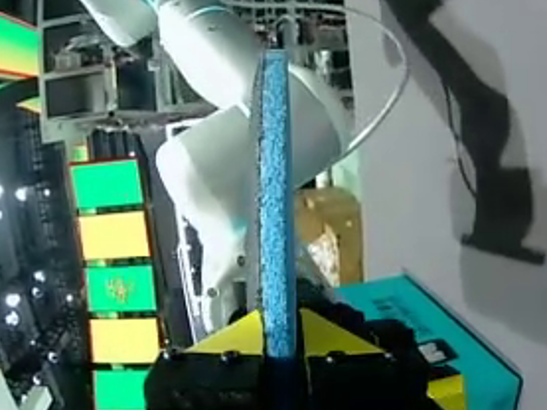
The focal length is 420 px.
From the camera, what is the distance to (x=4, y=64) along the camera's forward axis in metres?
4.814

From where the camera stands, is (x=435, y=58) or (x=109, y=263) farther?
(x=109, y=263)

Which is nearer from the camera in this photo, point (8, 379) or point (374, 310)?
point (374, 310)

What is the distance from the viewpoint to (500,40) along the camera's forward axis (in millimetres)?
367

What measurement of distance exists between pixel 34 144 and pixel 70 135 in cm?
80.2

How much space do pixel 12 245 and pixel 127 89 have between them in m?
5.183

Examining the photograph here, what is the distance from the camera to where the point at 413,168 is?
65.2 centimetres

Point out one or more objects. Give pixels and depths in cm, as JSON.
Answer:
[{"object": "insole", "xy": [273, 184], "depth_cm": 10.5}]

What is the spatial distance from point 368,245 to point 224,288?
0.692 metres

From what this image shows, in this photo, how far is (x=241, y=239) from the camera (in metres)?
0.366

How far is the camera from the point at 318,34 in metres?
2.229

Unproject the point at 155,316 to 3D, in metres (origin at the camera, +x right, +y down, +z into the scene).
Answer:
(-2.133, 2.029, 7.157)

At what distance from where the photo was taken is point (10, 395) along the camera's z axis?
15.303 ft

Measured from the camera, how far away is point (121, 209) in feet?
22.224

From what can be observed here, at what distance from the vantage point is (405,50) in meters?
0.604

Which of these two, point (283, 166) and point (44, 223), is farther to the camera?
point (44, 223)

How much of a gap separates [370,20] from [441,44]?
277mm

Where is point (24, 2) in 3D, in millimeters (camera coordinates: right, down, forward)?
(-4149, -3135, 5356)
